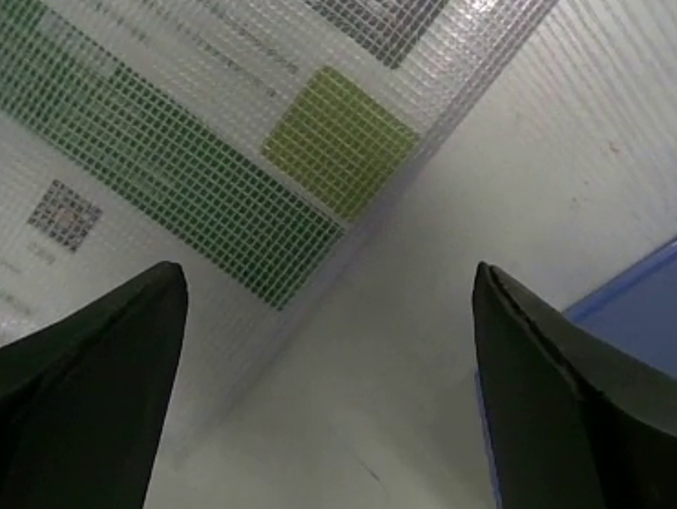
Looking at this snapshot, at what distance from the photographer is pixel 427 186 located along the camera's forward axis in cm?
23.9

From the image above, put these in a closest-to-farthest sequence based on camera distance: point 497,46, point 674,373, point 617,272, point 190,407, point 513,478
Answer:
point 513,478 → point 674,373 → point 497,46 → point 617,272 → point 190,407

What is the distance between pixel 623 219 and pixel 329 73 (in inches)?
4.32

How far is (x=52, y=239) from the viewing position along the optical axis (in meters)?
0.254

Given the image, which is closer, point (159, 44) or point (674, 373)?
point (674, 373)

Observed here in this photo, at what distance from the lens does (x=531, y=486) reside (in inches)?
4.12

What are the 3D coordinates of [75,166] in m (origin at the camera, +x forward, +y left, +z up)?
(0.244, 0.090, 0.030)

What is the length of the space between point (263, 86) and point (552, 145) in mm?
96

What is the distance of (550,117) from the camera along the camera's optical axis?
228 mm

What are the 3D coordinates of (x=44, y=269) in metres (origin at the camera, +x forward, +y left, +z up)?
(0.258, 0.105, -0.005)

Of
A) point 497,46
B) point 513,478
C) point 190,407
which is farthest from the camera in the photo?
point 190,407

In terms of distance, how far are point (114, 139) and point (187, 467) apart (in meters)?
0.130

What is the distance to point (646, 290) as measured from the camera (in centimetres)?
22.5

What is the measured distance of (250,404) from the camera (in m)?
0.272

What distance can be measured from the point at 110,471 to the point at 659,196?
19.5 centimetres

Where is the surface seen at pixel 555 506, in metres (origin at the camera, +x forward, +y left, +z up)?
(0.092, -0.028, -0.032)

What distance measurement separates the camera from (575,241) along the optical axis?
241mm

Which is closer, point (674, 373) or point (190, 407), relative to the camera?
point (674, 373)

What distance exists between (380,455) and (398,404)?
23 millimetres

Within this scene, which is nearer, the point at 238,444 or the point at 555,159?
the point at 555,159

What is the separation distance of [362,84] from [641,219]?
104 millimetres

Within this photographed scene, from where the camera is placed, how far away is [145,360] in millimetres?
124

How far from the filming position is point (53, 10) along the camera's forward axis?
0.227 m
